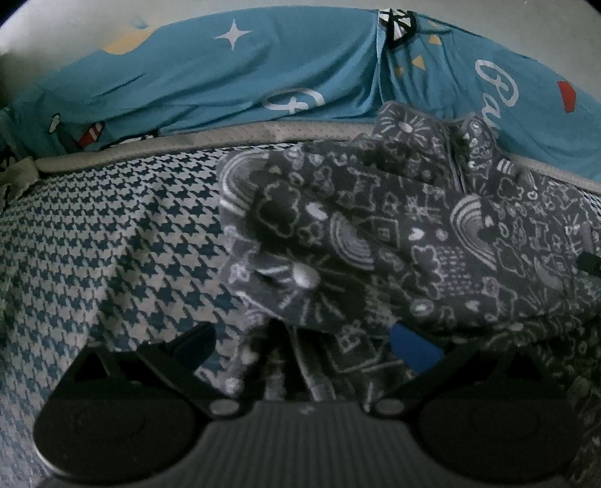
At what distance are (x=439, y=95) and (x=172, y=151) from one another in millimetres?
350

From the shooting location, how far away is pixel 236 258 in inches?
6.28

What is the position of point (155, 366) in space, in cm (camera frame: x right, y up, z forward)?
(-5.0, -3.6, 7.7)

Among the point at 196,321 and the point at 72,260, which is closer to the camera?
the point at 196,321

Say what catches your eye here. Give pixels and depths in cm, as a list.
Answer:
- houndstooth cover (113, 263): 19.7 cm
- grey printed garment (394, 240): 19.2 cm
- blue cartoon-print bedding (225, 86): 29.5 cm

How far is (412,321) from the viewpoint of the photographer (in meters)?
0.151

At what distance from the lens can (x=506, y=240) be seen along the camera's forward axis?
192 mm

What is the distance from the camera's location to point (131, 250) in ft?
0.678

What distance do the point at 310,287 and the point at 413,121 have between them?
22.1 cm

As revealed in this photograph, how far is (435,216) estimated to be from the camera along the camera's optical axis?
0.663 feet

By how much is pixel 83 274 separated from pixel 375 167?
277 millimetres

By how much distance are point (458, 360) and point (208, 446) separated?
7.9 centimetres

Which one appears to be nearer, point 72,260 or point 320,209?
point 320,209

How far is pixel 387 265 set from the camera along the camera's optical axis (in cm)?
17.5

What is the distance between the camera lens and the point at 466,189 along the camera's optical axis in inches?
9.20

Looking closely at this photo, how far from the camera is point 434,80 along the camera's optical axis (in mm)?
277

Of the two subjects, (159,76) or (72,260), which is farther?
(159,76)

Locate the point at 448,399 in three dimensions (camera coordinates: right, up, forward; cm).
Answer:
(3.6, -3.6, 5.8)
